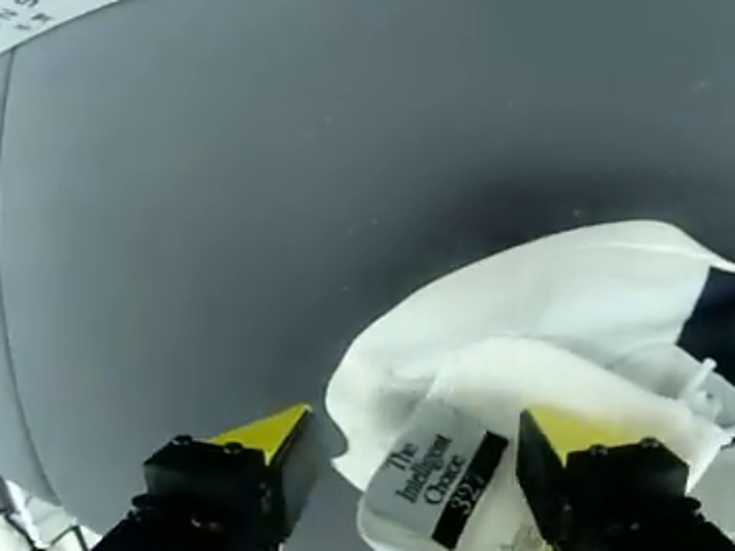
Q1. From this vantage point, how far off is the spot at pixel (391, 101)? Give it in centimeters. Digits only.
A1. 16.3

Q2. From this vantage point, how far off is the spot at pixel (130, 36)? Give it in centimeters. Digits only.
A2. 18.7

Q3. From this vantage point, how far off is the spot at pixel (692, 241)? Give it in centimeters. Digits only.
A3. 13.5

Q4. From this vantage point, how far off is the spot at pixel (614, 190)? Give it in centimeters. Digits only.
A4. 14.9

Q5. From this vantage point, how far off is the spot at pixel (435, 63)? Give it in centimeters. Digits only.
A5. 15.7

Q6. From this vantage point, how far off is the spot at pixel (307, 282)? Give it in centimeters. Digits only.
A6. 18.3

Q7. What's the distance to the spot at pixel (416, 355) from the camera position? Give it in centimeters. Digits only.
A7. 13.3

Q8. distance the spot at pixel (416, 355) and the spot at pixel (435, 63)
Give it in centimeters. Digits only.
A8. 11.1

